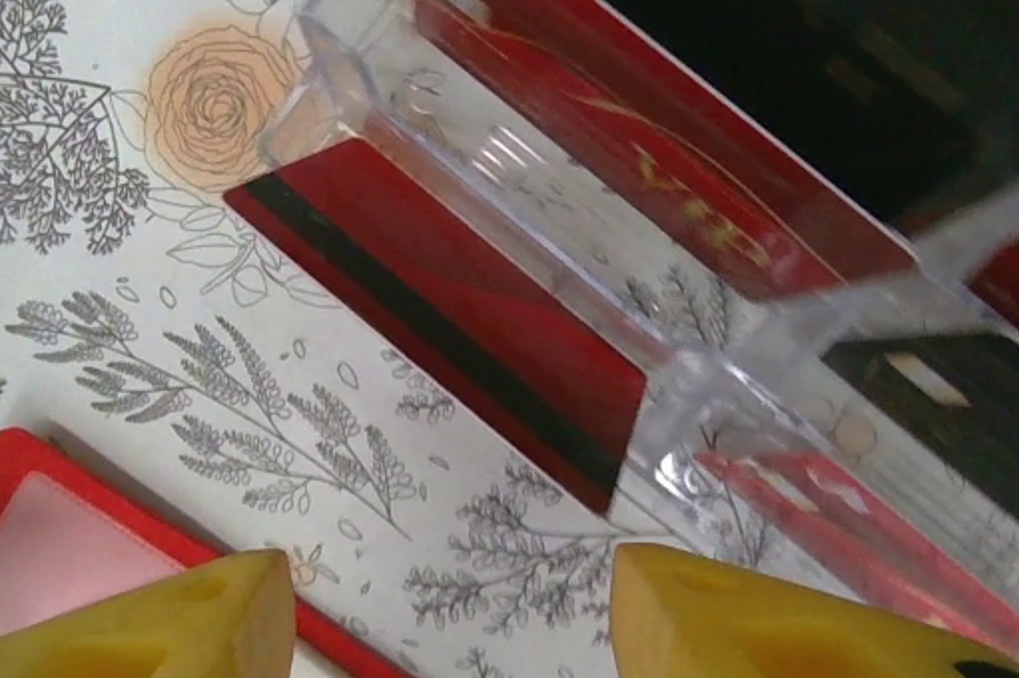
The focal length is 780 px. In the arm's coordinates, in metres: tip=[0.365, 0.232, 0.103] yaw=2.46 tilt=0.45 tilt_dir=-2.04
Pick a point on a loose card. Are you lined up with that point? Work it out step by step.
Loose card: pixel (437, 308)
Going straight down, the gripper lands at: (486, 440)
Offset right in the picture: about -0.007 m
Offset up in the picture: about 0.032 m
Picture right, in the arm's axes = (cos(yaw), sin(yaw)) = (cos(2.46), sin(2.46)) = (-0.777, 0.630)
Picture up, in the arm's axes = (-sin(yaw), cos(yaw)) = (-0.630, -0.777)
Move = offset right * picture right + offset up * picture up = -0.007 * (-0.777, 0.630) + 0.032 * (-0.630, -0.777) = (-0.015, -0.029) m
Goal = tip + move = (0.365, 0.232) + (-0.015, -0.029) = (0.350, 0.203) m
Length of the move = sqrt((-0.015)^2 + (-0.029)^2) = 0.033 m
Lined up (within 0.02 m)? 0.033 >= 0.02, so no
